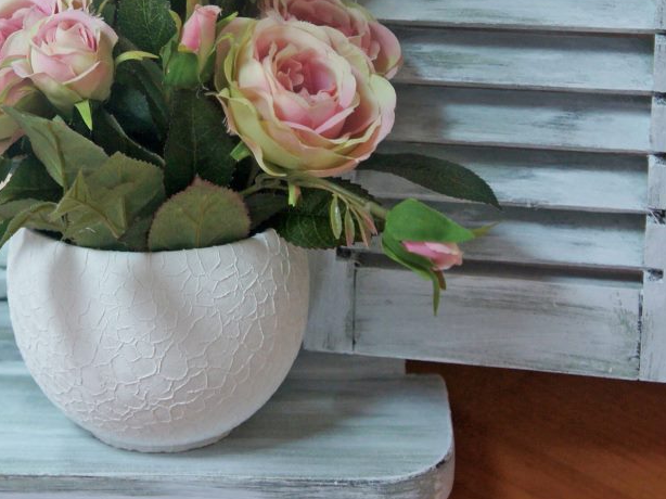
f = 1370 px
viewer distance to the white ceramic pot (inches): 22.2
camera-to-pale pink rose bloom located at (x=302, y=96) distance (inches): 21.5
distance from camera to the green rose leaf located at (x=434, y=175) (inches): 24.7
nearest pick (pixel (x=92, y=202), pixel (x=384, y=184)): pixel (x=92, y=202)
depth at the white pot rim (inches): 22.4
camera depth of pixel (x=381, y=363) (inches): 27.2
